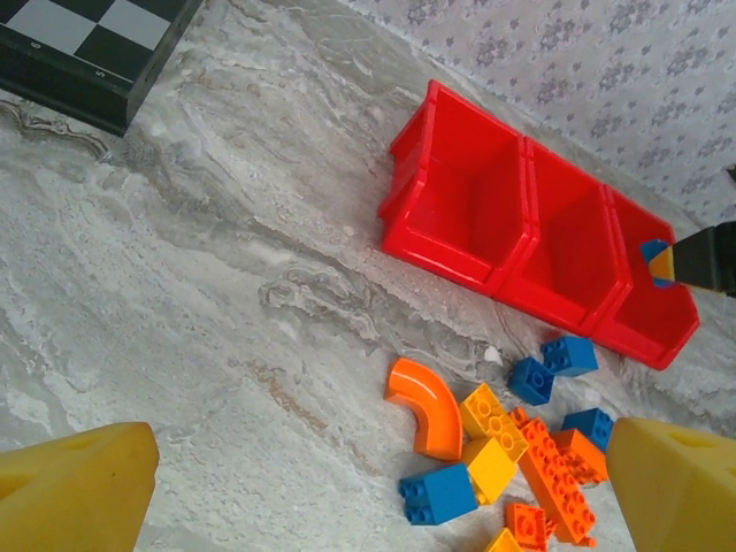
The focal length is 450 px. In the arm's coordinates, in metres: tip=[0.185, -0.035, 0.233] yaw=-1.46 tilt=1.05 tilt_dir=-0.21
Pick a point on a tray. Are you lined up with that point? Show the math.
Tray: pixel (449, 247)
Going straight down, the gripper lands at: (200, 504)
Error right in the image ~ 0.165 m
Error up in the image ~ 0.204 m
Image right, in the arm's axes = (cos(yaw), sin(yaw)) = (cos(-1.46), sin(-1.46)) = (0.111, -0.994)
Image up, in the arm's axes = (-sin(yaw), cos(yaw)) = (0.994, 0.111)
Move = error right * image right + error up * image up = 0.165 * (0.111, -0.994) + 0.204 * (0.994, 0.111) = (0.221, -0.141) m
New position = tip + move = (0.185, -0.035) + (0.221, -0.141) = (0.406, -0.176) m
Distance to move = sqrt(0.221**2 + (-0.141)**2) = 0.262 m
Lined up (within 0.02 m)? 0.262 >= 0.02, so no
